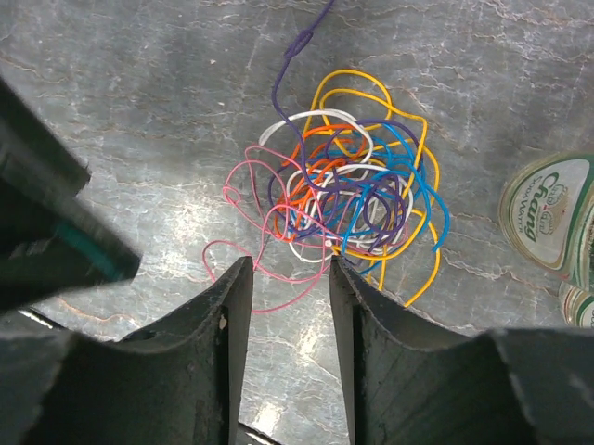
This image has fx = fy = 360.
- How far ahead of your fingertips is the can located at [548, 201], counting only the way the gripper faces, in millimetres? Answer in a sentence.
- The forward distance from the fingertips along the tool axis to the can located at [548, 201] is 26 millimetres.
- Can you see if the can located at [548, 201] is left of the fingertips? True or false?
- false
